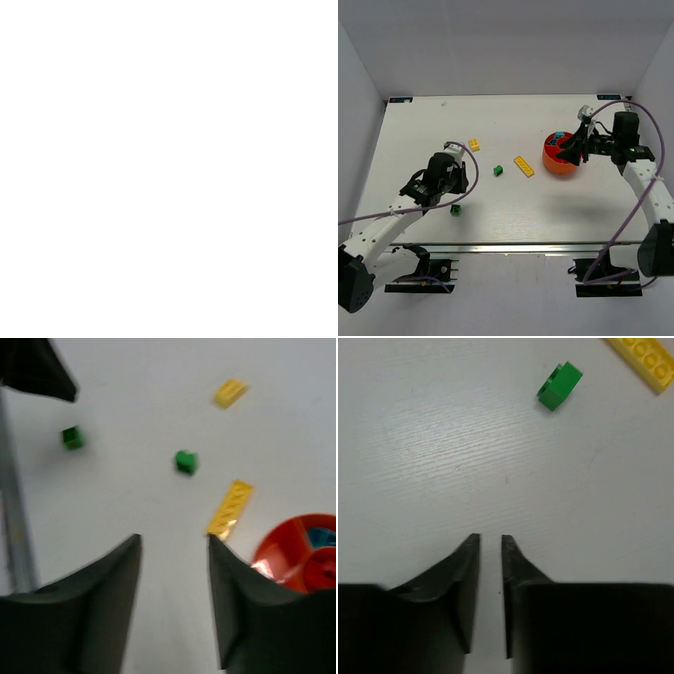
1. Which is closer to where the photo was taken from, the metal rail at column 7, row 498 or the green brick at column 186, row 462?
the green brick
2. For the yellow plate at column 230, row 509 and the yellow brick at column 231, row 393, whose distance to the camera is larger?
the yellow brick
3. I want to know how far the spot at pixel column 52, row 595 is from the camera.
0.070 meters
4. Roughly how far is the yellow brick at column 231, row 393 from the yellow plate at column 230, row 509 in the actual scene?
0.215 meters
5. Is the spot at pixel column 262, row 555 located more distant from the camera compared to the spot at pixel column 56, row 561? Write 1 for yes and 0 for no.
0
6. Find the depth of the spot at pixel column 197, row 535.
0.395 meters
